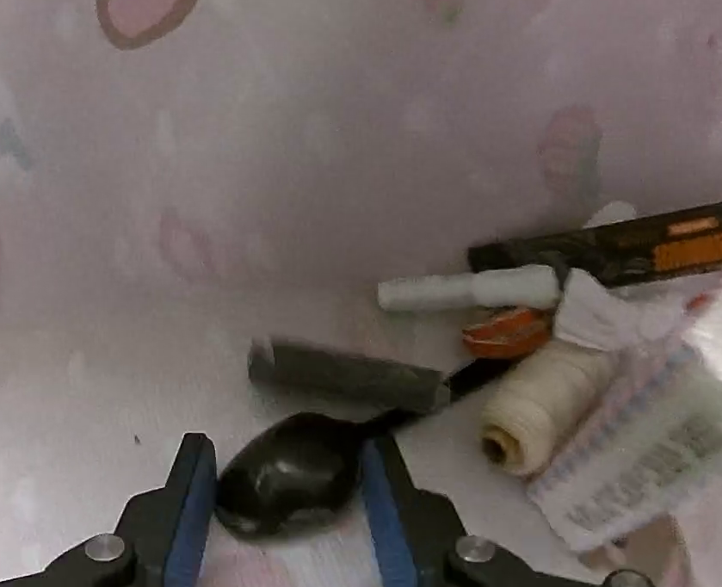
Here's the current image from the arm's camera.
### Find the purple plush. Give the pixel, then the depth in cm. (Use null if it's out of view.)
null

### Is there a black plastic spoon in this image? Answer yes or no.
yes

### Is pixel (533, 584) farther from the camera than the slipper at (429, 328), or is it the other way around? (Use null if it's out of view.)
null

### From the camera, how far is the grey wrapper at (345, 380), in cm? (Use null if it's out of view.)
13.2cm

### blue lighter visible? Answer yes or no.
no

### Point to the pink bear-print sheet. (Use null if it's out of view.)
(289, 126)

